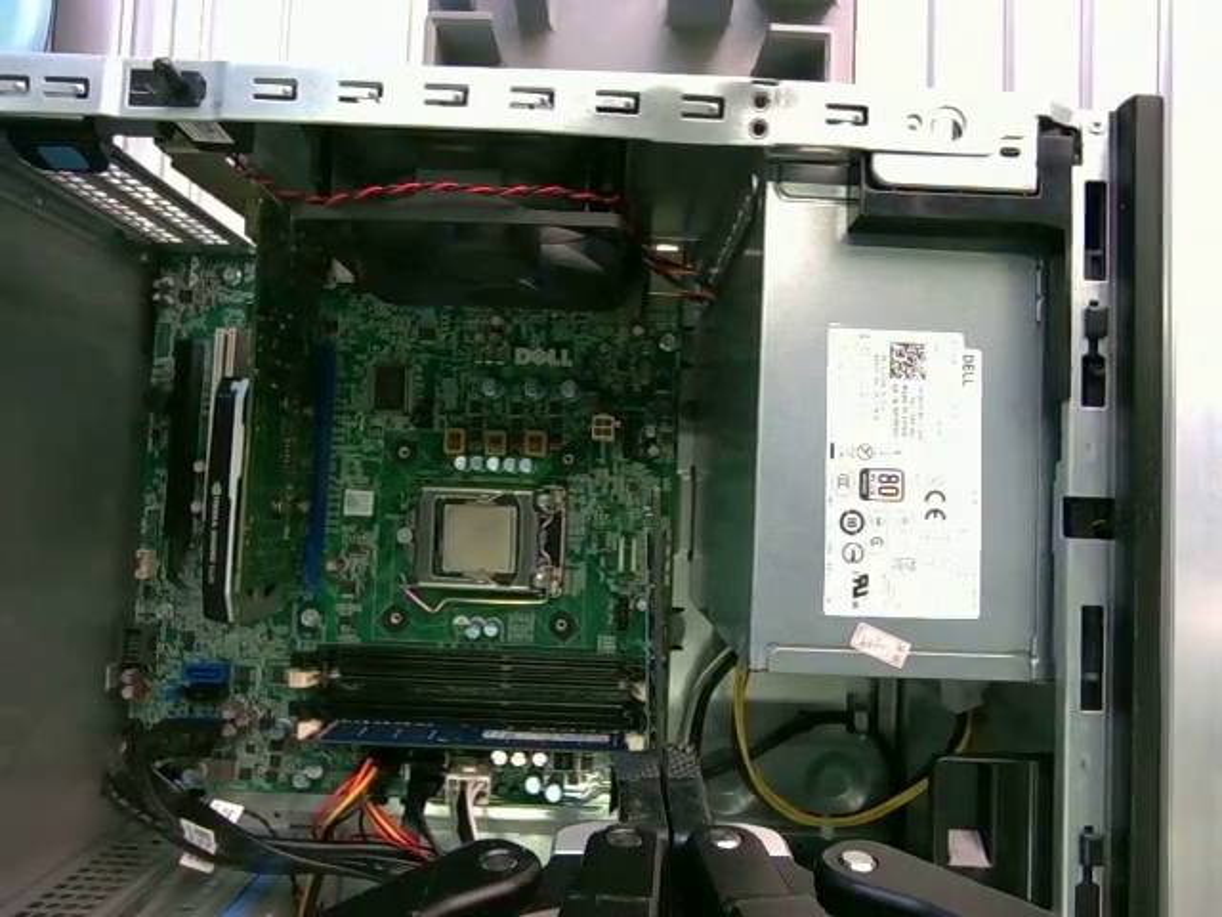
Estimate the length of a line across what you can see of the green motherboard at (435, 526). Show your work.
Actual span ~ 24.1 cm
Opposite edges: (145, 497), (671, 551)
Span in the image = sqrt((671 - 145)**2 + (551 - 497)**2) = 529 px
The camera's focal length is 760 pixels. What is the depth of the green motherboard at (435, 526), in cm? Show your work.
Distance = focal length * actual span / span in the image = 760 * 24.1 / 529 = 34.6 cm
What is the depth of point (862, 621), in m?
0.203
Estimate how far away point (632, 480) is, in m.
0.346
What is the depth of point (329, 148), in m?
0.208
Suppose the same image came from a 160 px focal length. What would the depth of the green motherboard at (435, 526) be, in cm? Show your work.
Distance = focal length * actual span / span in the image = 160 * 24.1 / 529 = 7.3 cm
